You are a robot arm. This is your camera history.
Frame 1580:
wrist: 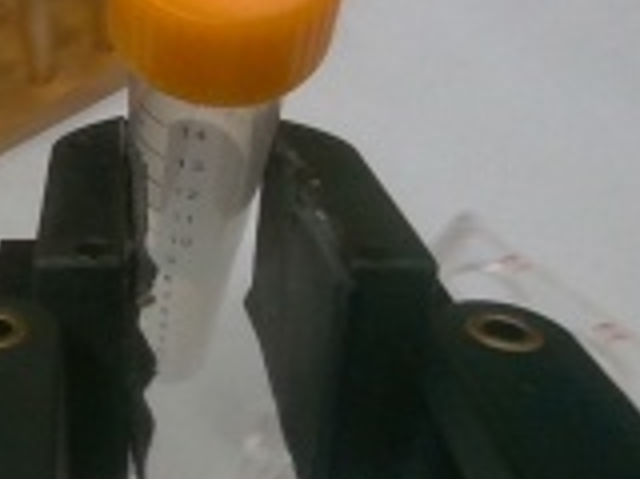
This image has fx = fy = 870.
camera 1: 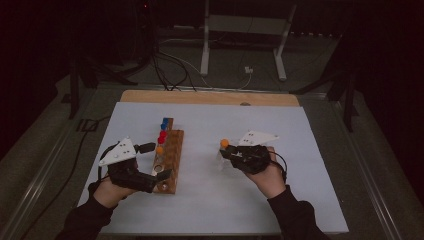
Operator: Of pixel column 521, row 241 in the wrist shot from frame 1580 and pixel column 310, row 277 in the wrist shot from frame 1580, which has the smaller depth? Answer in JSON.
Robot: {"value": "pixel column 310, row 277 in the wrist shot from frame 1580"}
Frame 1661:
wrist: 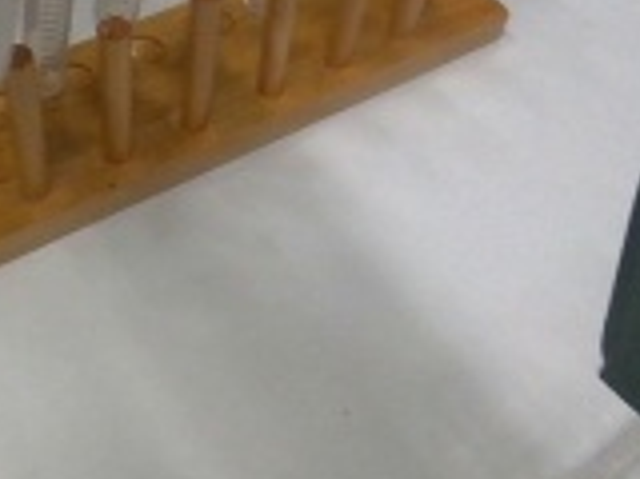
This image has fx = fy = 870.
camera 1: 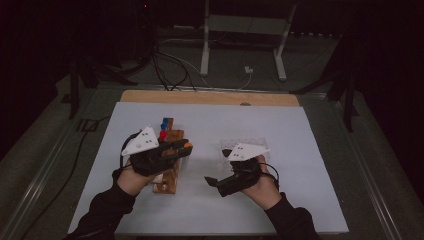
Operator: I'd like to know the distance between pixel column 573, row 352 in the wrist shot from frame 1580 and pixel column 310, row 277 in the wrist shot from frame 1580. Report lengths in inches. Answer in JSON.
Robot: {"value_in": 0.9}
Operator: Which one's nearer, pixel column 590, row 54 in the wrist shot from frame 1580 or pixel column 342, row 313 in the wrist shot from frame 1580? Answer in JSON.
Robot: {"value": "pixel column 342, row 313 in the wrist shot from frame 1580"}
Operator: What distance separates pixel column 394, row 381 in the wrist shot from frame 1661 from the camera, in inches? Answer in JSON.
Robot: {"value_in": 10.5}
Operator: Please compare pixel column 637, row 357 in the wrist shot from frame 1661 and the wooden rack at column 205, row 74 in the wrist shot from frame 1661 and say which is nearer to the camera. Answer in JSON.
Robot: {"value": "pixel column 637, row 357 in the wrist shot from frame 1661"}
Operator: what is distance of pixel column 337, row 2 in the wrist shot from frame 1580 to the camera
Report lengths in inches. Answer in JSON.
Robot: {"value_in": 2.5}
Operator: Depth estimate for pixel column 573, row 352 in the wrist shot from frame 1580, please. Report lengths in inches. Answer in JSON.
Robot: {"value_in": 3.0}
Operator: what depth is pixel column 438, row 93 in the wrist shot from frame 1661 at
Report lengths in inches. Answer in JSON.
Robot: {"value_in": 13.4}
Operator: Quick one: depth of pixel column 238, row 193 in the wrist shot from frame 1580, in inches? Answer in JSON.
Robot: {"value_in": 3.4}
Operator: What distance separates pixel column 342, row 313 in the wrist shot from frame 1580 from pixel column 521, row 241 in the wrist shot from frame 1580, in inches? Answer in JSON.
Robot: {"value_in": 9.7}
